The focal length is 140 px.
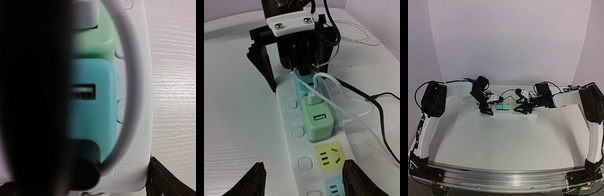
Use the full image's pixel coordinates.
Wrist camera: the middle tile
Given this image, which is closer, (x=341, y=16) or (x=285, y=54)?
(x=285, y=54)

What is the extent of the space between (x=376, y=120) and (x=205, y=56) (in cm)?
43.5

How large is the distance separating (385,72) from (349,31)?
20.5 centimetres

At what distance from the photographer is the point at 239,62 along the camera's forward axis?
29.4 cm

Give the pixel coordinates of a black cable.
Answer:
(382, 123)

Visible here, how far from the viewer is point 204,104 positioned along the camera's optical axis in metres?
0.223

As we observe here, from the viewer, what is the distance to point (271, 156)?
18.0 cm

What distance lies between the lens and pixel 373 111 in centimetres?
23.1

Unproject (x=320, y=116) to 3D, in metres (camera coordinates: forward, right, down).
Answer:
(0.139, 0.019, 0.019)

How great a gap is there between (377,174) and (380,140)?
5.7 centimetres

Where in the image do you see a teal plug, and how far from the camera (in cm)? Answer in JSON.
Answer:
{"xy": [304, 90], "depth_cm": 15.6}

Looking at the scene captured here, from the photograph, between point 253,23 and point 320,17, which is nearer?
point 320,17

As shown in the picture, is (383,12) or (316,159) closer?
(316,159)

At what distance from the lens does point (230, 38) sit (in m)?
0.363

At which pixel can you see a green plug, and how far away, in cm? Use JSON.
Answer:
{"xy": [318, 118], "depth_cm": 13.8}

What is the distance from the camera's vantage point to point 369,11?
0.433 m

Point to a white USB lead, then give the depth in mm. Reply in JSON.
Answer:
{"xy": [315, 97], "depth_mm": 141}

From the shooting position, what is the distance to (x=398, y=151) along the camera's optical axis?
18.6 cm

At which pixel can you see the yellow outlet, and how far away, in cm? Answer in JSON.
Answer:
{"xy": [330, 156], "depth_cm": 15.2}

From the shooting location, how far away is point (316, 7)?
563 mm

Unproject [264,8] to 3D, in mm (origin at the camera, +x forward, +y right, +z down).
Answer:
(163, -53, -123)

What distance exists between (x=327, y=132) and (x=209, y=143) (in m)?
0.181
